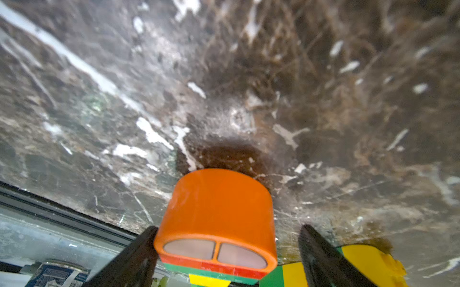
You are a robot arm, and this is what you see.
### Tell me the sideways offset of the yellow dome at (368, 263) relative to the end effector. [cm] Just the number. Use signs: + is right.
10.2

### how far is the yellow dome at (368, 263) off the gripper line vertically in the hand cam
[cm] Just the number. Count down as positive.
4.0

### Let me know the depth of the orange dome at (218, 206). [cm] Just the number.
7.3

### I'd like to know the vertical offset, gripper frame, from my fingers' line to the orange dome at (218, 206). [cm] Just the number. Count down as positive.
-3.1

